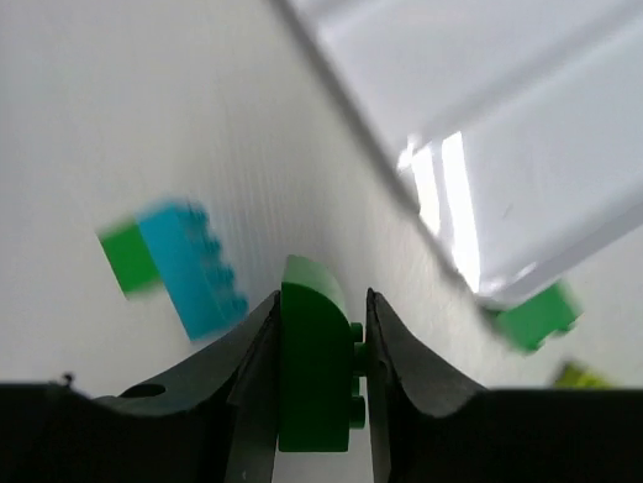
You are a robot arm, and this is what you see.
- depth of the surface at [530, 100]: 238 mm.
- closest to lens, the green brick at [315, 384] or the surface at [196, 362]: The surface at [196, 362].
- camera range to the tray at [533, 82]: 238 mm.
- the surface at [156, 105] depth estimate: 263 mm.
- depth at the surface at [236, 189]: 257 mm.
